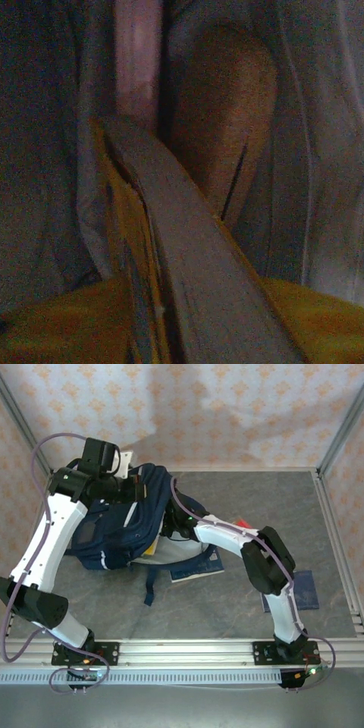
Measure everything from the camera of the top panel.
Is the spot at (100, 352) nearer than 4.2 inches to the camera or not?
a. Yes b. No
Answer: a.
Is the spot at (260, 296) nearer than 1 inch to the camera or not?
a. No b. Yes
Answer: a.
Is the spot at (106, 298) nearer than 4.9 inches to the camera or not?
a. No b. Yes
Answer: b.
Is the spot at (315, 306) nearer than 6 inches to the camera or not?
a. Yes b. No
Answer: a.
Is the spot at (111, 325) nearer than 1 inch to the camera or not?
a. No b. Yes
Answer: a.
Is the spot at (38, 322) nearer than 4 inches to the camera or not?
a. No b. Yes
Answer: b.
